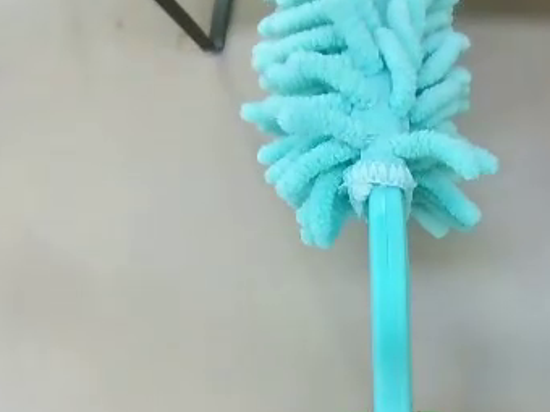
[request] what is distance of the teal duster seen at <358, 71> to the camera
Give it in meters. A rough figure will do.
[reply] 0.15m
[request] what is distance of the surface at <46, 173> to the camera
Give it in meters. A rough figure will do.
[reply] 0.43m
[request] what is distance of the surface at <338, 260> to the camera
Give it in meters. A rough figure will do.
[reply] 0.32m
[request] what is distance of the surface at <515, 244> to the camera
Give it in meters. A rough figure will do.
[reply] 0.28m
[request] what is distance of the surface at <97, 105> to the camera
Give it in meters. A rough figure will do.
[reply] 0.42m
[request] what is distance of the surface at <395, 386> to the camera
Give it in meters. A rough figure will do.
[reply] 0.13m
